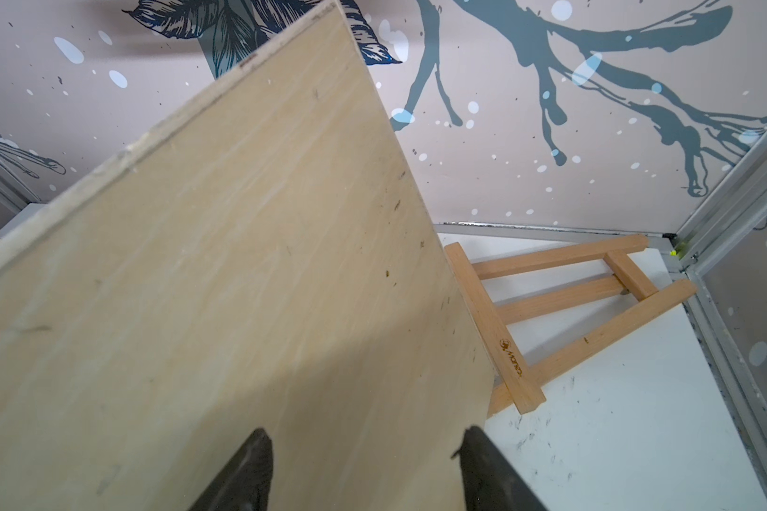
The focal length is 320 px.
Robot self-check: advance 8 millimeters in gripper direction; still short of the board at (229, 289)? Answer in JSON.
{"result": true}
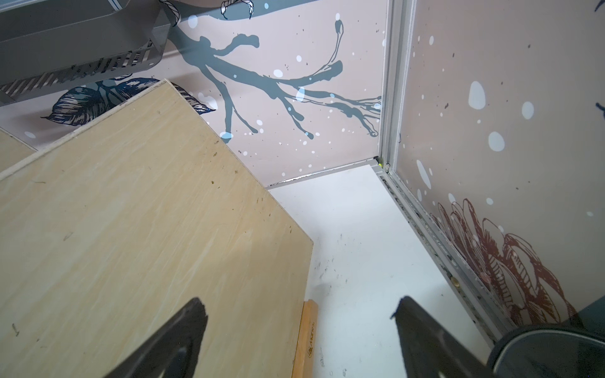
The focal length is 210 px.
Robot self-check: advance 180 millimeters in gripper direction; still short of the plywood sheet at (139, 221)? Answer in JSON.
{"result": false}
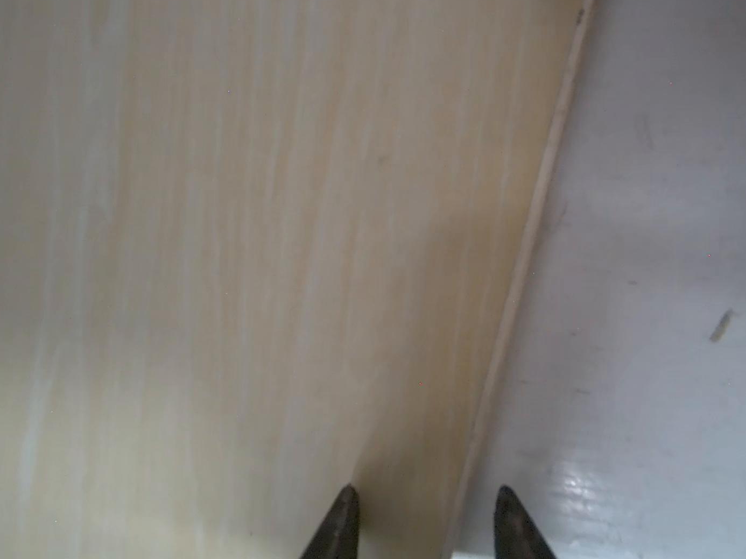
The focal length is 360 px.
Robot self-check: advance 37 millimeters in gripper direction; still short of the board at (230, 183)? Answer in JSON.
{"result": false}
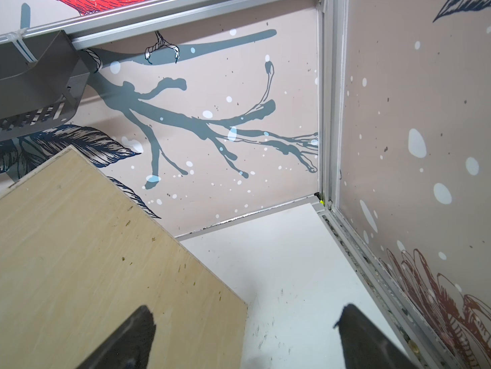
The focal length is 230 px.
Robot self-check: advance 110 millimeters in gripper direction; still short of the plywood sheet at (46, 268)? Answer in JSON.
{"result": false}
